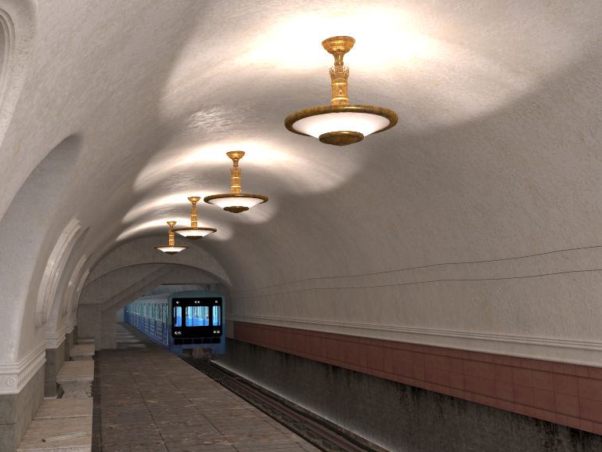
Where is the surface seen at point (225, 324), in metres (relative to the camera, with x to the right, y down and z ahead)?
(-2.90, 3.76, 26.53)

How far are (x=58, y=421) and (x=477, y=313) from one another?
17.7 feet

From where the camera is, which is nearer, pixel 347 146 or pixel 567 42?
pixel 567 42

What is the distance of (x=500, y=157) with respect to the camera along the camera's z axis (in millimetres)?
7449

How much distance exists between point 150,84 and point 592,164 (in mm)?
4033

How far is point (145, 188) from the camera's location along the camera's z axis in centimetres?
1193

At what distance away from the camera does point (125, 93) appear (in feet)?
16.1

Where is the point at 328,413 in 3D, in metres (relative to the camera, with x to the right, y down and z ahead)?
(0.61, 4.17, 15.64)

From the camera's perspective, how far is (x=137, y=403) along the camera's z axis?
1181 centimetres

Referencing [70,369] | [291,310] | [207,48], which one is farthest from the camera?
[291,310]

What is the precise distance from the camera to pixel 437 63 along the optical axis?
6.48m

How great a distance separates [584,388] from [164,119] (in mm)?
5194

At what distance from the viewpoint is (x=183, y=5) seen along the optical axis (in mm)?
4063

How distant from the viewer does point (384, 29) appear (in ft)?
19.6

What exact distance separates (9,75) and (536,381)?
7.41 m

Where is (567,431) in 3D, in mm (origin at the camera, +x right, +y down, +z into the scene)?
(2941, 2259, 7812)

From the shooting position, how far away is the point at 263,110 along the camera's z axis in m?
8.45

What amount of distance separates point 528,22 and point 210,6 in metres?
2.54

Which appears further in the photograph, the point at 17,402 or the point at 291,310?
the point at 291,310

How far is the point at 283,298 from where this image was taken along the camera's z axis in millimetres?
18767

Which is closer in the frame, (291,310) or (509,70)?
(509,70)

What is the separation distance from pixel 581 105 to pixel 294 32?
2533 mm

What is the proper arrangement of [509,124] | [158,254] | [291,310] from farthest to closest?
[158,254] > [291,310] > [509,124]
